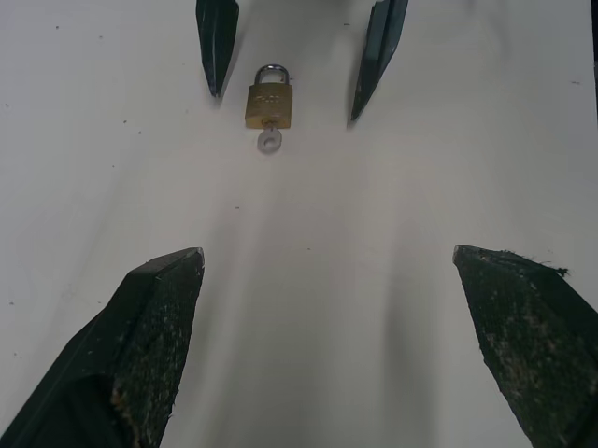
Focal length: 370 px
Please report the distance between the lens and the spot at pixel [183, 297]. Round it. 0.09 m
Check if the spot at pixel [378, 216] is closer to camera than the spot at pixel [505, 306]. nope
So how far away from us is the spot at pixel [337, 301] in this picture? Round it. 0.15 m
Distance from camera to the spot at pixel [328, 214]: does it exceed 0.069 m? yep
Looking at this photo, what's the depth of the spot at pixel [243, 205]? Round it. 0.17 m
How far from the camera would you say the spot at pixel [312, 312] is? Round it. 0.15 m
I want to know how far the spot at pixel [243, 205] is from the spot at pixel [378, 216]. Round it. 0.06 m
